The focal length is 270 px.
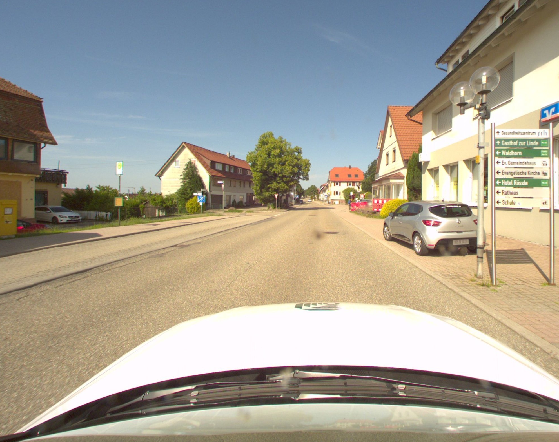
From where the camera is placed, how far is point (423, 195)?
15247mm

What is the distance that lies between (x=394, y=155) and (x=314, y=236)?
60.0ft

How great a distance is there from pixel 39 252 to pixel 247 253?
6028mm

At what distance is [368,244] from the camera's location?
9.13 m

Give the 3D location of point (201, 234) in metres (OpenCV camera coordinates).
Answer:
(-3.52, 0.60, 13.33)

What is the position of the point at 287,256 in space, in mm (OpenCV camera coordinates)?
(249, 936, 7639)

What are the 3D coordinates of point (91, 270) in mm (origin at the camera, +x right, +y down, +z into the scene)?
(-4305, 1104, 7071)

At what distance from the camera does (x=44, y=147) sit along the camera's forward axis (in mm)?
23051

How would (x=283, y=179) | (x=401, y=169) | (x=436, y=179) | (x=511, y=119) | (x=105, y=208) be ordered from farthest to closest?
(x=283, y=179), (x=105, y=208), (x=401, y=169), (x=436, y=179), (x=511, y=119)

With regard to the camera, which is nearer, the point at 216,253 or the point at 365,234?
the point at 216,253

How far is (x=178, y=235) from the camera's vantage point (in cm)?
1288

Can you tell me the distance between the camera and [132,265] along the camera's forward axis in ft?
24.1

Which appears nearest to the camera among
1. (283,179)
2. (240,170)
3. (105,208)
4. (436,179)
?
(436,179)

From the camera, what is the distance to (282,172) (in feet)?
130

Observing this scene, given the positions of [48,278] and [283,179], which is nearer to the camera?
[48,278]

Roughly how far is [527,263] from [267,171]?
36326 mm

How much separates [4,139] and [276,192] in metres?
27.2

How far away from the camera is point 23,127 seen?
74.0 feet

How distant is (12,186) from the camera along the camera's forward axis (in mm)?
22512

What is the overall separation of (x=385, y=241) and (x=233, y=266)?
5542mm

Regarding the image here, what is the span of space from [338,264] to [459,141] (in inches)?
363

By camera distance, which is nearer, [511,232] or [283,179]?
[511,232]

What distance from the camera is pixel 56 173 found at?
29.3 m
